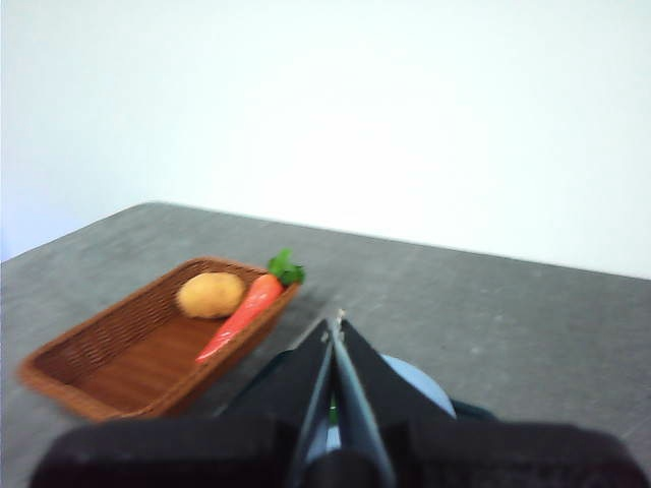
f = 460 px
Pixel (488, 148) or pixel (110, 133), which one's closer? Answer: Pixel (488, 148)
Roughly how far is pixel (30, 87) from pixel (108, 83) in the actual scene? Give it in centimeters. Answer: 24.4 cm
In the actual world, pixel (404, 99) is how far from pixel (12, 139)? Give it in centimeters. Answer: 101.9 cm
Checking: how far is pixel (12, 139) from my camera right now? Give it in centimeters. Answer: 116.4 cm
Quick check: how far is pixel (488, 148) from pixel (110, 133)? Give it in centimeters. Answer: 81.5 cm
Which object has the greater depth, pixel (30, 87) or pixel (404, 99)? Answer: Pixel (30, 87)
